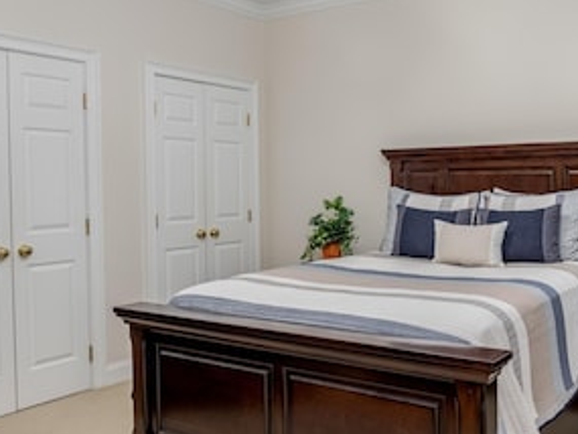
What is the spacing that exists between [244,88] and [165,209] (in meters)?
1.25

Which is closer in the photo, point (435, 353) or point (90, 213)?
point (435, 353)

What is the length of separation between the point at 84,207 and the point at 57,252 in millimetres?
314

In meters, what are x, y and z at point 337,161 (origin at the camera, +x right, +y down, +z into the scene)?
(0.40, -0.44, 5.13)

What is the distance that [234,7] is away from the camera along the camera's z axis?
5211mm

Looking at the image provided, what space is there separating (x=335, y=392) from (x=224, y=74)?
3392 millimetres

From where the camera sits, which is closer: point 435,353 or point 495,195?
point 435,353

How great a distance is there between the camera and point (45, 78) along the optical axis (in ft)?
13.5

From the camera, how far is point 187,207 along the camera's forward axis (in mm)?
4910

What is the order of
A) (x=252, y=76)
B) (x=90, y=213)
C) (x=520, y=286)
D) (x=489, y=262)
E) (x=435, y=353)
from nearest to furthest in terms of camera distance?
(x=435, y=353) < (x=520, y=286) < (x=489, y=262) < (x=90, y=213) < (x=252, y=76)

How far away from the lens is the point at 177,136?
15.8 ft

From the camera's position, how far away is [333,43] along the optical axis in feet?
16.7

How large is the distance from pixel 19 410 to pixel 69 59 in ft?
6.83

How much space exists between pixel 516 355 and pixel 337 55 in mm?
3373

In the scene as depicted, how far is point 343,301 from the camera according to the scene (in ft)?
8.54

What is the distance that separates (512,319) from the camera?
2.30 metres

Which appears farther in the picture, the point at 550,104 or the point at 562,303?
the point at 550,104

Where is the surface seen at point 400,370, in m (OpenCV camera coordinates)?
(0.37, 0.49, 2.09)

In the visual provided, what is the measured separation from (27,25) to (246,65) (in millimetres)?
1764

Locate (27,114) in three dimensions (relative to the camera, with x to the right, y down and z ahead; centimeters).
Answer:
(-147, -60, 404)

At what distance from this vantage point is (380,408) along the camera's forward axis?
2.19 m

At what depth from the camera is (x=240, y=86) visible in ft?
17.4

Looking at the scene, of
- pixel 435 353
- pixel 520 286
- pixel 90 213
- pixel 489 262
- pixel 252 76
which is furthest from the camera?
pixel 252 76
